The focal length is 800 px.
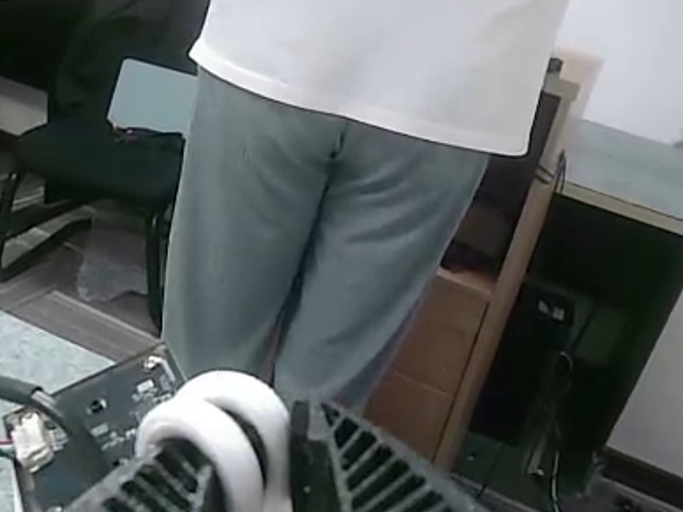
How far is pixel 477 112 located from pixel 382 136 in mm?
97

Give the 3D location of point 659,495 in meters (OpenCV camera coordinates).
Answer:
(0.641, 0.483, 1.614)

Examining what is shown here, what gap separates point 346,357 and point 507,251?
470mm

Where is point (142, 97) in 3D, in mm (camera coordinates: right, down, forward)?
(-428, -339, 1725)

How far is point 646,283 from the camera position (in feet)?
4.512

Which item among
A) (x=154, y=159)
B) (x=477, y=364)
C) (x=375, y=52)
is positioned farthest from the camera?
(x=154, y=159)

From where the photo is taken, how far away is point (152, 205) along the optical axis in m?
1.613

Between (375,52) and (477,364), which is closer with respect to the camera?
(375,52)

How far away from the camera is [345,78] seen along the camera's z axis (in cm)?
76.4

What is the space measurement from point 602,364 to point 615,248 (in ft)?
0.758

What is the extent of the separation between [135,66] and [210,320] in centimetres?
96.2

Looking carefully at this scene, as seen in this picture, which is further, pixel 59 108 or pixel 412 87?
pixel 59 108

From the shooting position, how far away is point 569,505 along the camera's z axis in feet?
5.129

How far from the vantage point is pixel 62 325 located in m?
1.747

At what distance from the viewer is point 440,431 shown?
4.563 ft

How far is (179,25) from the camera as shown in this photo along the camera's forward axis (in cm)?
179.7

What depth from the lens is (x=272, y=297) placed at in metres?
0.924

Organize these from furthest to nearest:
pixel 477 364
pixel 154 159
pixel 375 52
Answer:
pixel 154 159
pixel 477 364
pixel 375 52

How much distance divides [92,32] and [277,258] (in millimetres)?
1111

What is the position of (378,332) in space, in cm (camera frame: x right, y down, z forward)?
(4.3, 9.0, 93.4)

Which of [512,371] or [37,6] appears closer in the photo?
[512,371]

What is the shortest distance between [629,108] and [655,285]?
35.9 centimetres

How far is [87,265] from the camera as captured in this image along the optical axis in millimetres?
1893
